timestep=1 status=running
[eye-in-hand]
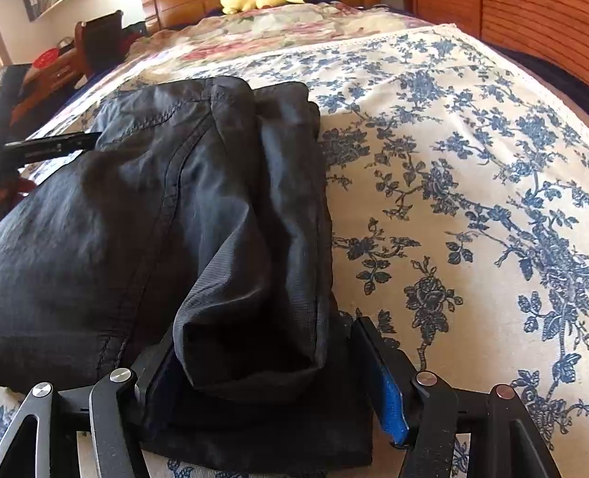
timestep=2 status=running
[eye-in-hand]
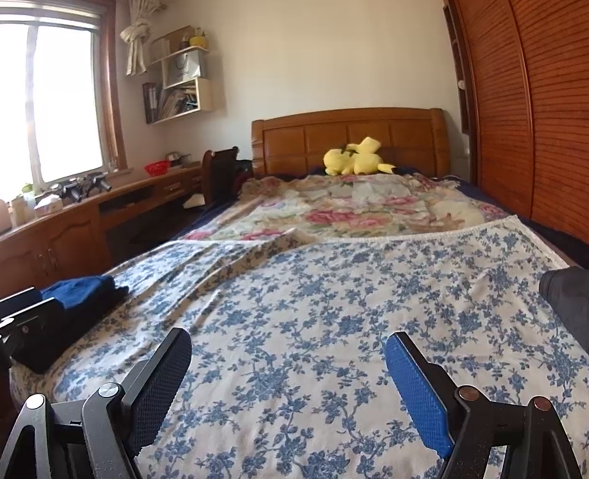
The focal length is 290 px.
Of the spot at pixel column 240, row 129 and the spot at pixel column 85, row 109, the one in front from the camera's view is the spot at pixel column 85, row 109.
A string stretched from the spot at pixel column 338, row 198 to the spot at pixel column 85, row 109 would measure 189.5 centimetres.
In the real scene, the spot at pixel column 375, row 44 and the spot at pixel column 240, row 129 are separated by 126.9 centimetres, point to point.
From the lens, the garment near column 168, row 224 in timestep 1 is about 14.1 centimetres away.
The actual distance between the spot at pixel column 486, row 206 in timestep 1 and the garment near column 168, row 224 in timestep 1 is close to 20.9 centimetres.
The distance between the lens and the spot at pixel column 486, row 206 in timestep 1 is 17.6 centimetres.
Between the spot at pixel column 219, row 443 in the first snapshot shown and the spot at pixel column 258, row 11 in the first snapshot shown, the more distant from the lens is the spot at pixel column 258, row 11 in the first snapshot shown.
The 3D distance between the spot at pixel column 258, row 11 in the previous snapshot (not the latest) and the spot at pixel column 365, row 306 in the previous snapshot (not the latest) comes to 154.0 centimetres.
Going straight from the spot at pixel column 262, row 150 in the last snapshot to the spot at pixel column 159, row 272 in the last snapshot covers 151.6 centimetres.
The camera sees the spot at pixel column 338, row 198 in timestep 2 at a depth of 153.8 centimetres.
